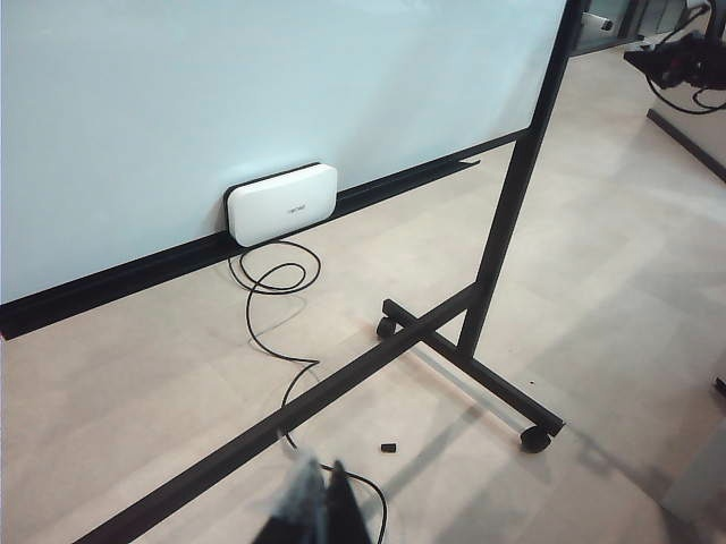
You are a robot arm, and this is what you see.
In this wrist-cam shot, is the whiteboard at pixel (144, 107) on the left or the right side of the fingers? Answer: With the gripper as reference, the whiteboard sits to the left.
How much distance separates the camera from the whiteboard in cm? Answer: The whiteboard appears at a camera distance of 39.9 centimetres.
